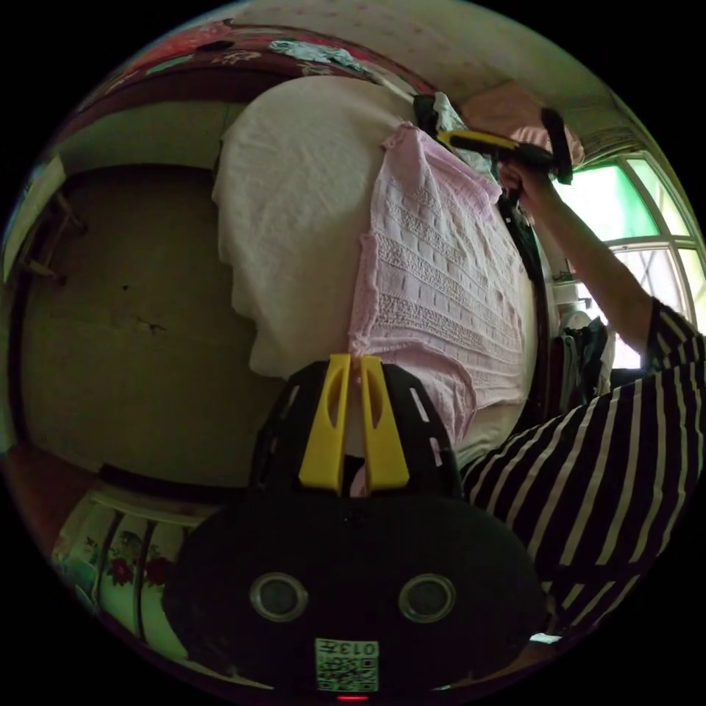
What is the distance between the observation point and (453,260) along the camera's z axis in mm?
259

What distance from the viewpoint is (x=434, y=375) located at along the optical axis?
226 millimetres

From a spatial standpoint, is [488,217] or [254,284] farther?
[488,217]

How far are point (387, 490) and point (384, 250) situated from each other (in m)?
0.201

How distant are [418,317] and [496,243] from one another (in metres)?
0.398

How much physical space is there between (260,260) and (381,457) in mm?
152

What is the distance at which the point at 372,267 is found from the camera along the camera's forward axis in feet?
0.596

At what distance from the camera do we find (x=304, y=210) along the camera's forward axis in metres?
0.153

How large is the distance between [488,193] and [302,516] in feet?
2.251

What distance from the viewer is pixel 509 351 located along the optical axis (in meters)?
0.390

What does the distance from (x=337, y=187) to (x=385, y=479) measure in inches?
9.58

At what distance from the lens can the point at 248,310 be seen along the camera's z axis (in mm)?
143

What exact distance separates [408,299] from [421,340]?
0.150 feet

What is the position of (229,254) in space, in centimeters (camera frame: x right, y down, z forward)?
(-10.0, -8.2, 13.2)

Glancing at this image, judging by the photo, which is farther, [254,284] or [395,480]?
[254,284]

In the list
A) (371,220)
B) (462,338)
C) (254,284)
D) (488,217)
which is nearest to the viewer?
(254,284)

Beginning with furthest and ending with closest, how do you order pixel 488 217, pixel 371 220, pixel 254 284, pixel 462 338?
pixel 488 217 → pixel 462 338 → pixel 371 220 → pixel 254 284

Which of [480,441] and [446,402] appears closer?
[446,402]

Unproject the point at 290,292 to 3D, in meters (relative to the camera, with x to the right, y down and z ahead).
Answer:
(-0.051, -0.051, 0.149)

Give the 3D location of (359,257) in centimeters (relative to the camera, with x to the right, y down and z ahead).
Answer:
(0.2, -9.6, 18.1)

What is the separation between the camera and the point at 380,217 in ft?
0.634

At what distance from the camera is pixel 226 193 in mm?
116

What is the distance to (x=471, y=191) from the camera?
30.4cm
